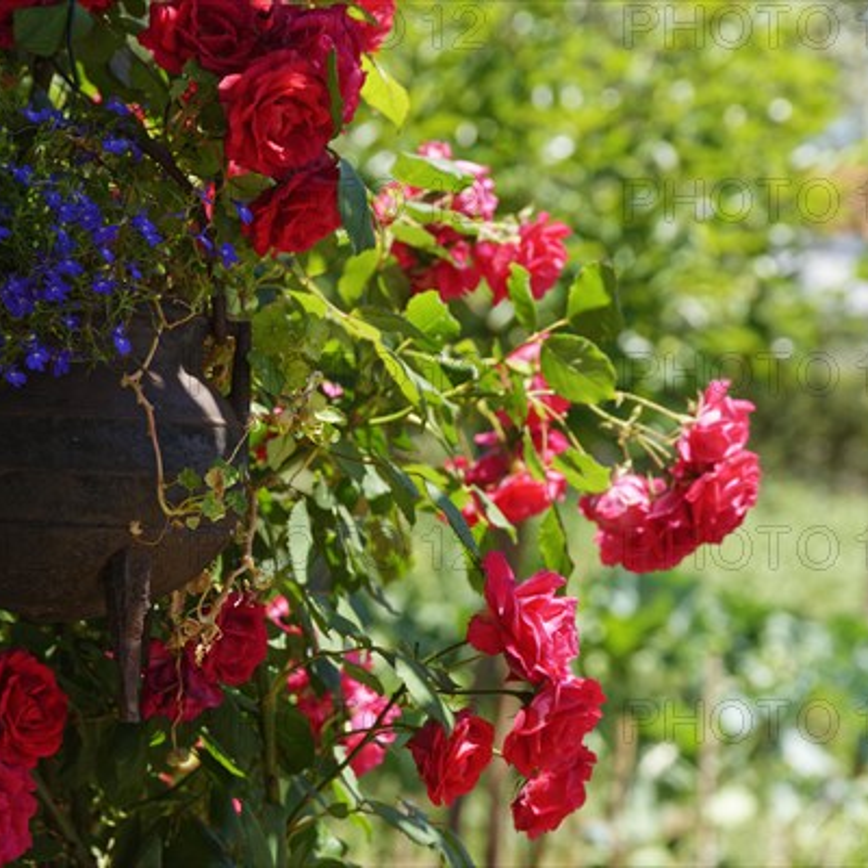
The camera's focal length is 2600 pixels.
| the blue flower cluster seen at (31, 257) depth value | 1.58 m |
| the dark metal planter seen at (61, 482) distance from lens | 1.55 m |
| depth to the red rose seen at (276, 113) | 1.55 m |
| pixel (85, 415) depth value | 1.55 m |
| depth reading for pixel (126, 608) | 1.56 m |
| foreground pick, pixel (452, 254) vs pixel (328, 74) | pixel (328, 74) |
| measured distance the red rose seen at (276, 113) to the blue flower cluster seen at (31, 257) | 0.18 m |
